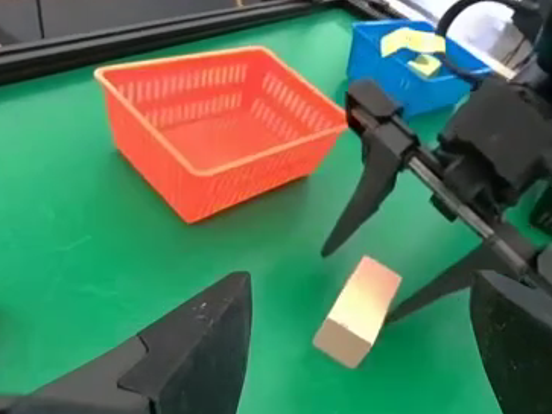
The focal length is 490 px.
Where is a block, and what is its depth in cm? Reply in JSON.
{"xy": [358, 311], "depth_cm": 29.3}
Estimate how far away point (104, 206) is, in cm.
32.1
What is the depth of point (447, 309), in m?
0.359
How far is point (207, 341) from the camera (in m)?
0.074
